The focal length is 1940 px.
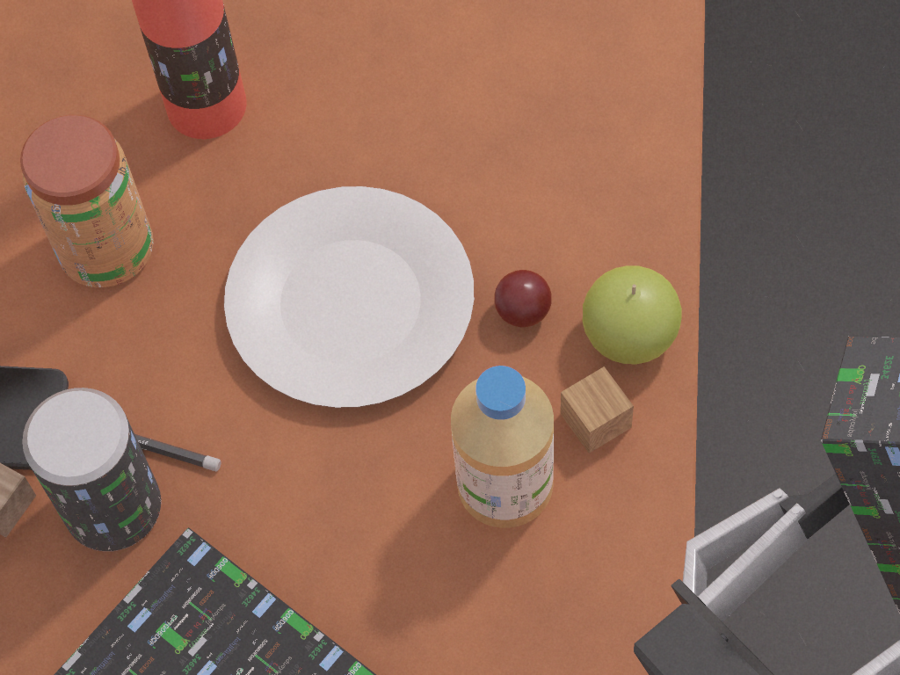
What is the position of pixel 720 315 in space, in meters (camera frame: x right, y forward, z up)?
(0.312, 2.238, 0.026)

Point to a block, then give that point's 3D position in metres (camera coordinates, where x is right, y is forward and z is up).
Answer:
(596, 410), at (0.097, 1.282, -0.048)

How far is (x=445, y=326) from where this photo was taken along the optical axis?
1340 millimetres

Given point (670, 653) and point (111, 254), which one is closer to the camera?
point (670, 653)

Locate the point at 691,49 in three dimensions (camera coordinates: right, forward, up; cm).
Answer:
(18.0, 145.0, 21.5)

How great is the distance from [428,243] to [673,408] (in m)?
0.209

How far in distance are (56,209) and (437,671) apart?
1.289 feet

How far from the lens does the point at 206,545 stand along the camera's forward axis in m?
1.271

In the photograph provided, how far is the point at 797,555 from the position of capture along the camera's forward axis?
2102mm

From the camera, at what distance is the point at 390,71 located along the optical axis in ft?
4.768

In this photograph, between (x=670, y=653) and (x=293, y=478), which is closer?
(x=670, y=653)

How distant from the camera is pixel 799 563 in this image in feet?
6.881

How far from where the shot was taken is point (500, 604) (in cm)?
126.0

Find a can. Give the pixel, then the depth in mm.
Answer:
[92,468], 1183 mm

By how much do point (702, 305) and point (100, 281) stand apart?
1031mm

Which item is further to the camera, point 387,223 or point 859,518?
point 387,223

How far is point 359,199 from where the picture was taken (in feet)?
4.554

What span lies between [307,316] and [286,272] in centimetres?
3.8

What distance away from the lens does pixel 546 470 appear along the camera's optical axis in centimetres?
123.5
